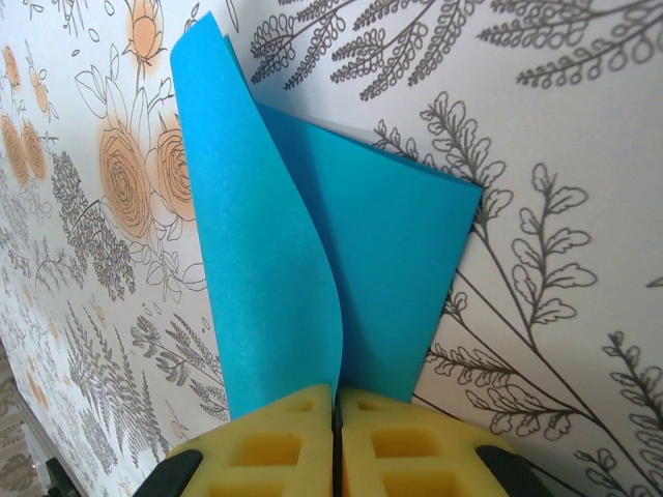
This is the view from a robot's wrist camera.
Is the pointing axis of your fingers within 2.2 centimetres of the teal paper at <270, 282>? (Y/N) N
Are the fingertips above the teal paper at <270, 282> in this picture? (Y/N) N.
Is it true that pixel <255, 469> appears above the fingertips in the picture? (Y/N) N.
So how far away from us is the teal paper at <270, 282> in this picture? The depth of the teal paper at <270, 282> is 9 centimetres.
